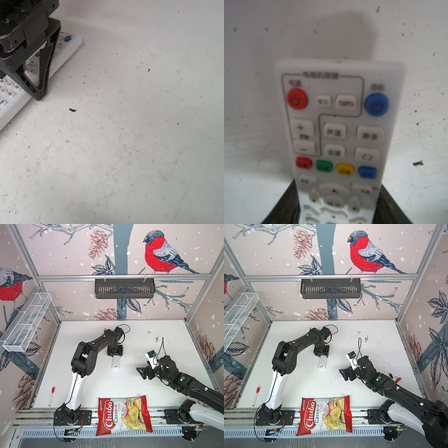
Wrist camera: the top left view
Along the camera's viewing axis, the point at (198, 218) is 21.7 cm out.
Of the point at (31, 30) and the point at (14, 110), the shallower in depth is the point at (31, 30).
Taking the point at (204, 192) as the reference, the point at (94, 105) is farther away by 4.5 cm.
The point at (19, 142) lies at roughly 24.4 cm from the camera.
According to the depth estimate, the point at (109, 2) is 37.0 cm from the camera.
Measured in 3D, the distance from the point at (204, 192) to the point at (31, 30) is 18.9 cm.
